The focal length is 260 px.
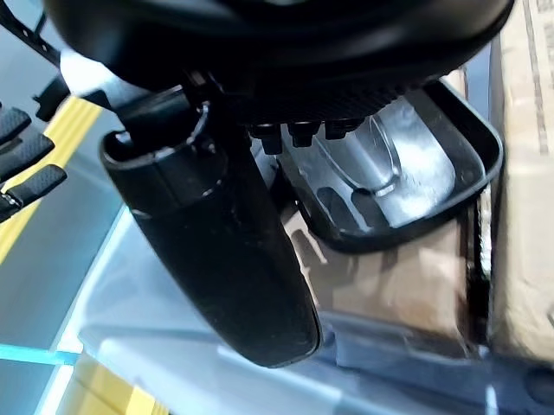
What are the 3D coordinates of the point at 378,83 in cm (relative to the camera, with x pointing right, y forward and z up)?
(2.5, 6.3, 3.2)

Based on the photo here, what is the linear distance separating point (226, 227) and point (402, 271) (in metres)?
0.156

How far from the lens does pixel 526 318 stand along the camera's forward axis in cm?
10.7

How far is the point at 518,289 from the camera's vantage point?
0.111m

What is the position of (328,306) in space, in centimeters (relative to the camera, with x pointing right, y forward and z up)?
(4.1, 20.0, -7.0)

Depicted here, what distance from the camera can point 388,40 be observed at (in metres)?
0.053

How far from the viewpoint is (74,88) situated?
6.0cm

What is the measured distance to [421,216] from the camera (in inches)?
6.42

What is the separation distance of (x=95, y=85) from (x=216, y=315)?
0.235 ft

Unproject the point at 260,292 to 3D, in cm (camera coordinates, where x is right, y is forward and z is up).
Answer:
(-0.5, 8.3, -2.5)

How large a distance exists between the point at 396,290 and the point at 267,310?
0.403 feet

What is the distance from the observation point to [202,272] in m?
0.075

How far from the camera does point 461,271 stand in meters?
0.162

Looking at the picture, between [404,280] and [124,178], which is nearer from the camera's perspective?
[124,178]

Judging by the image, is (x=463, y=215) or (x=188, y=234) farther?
(x=463, y=215)

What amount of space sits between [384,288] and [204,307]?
0.141 metres

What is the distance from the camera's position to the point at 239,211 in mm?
66

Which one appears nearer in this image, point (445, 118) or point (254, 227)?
point (254, 227)

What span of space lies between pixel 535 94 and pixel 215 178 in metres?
0.176

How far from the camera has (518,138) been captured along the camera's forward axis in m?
0.132
